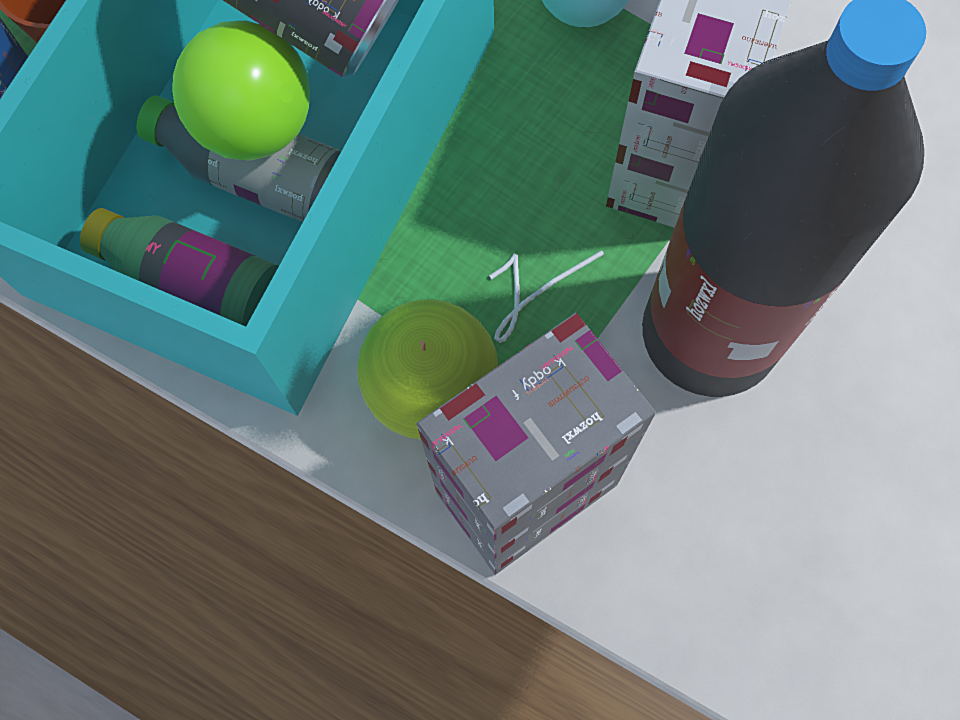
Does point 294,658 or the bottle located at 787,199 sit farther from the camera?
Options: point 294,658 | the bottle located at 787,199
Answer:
point 294,658
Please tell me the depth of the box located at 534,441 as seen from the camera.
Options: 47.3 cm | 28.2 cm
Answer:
47.3 cm
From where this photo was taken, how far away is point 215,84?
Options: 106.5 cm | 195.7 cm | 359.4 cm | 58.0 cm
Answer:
58.0 cm
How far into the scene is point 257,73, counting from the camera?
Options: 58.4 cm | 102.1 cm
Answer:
58.4 cm
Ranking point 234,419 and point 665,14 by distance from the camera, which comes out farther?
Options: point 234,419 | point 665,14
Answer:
point 234,419
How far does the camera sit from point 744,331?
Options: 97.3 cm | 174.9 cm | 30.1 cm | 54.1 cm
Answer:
54.1 cm
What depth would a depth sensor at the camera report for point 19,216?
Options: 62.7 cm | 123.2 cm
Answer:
62.7 cm
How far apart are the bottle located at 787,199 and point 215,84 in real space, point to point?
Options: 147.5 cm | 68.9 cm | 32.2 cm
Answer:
32.2 cm
